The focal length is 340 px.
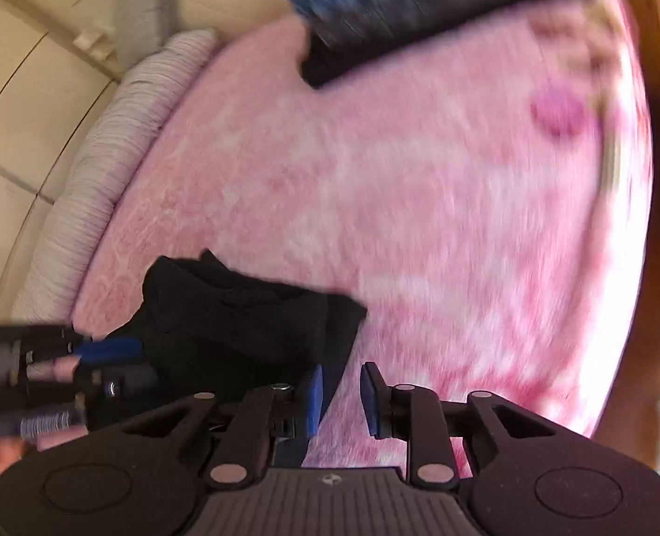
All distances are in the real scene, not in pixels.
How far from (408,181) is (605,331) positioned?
16.8cm

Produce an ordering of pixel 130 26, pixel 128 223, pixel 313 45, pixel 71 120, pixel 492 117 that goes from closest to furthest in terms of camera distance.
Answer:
pixel 492 117, pixel 313 45, pixel 128 223, pixel 130 26, pixel 71 120

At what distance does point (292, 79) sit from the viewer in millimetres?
442

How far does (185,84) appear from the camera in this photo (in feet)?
2.614

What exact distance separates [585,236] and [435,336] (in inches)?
3.92

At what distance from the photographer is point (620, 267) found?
127mm

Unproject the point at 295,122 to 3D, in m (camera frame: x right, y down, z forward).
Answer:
(-0.039, -0.171, 0.384)

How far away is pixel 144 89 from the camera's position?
740 mm

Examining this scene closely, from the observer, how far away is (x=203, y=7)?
29.71 inches

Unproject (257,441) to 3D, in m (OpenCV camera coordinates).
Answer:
(-0.015, 0.036, 0.065)

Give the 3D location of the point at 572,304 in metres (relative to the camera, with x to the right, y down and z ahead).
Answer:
(0.116, 0.015, 0.136)

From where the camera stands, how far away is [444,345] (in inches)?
6.97

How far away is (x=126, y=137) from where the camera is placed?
2.415 feet

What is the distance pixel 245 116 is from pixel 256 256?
27.7 cm

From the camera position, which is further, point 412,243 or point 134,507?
point 412,243

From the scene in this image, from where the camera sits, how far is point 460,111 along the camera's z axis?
23.8 cm

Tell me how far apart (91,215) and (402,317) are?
0.823 metres

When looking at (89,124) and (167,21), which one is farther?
(89,124)

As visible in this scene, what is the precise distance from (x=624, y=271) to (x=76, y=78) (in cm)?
225.7

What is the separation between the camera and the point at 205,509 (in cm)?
4.4

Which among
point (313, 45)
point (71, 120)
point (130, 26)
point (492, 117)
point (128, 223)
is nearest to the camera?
point (492, 117)

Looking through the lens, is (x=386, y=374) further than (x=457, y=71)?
No

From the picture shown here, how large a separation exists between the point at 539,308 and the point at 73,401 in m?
0.281
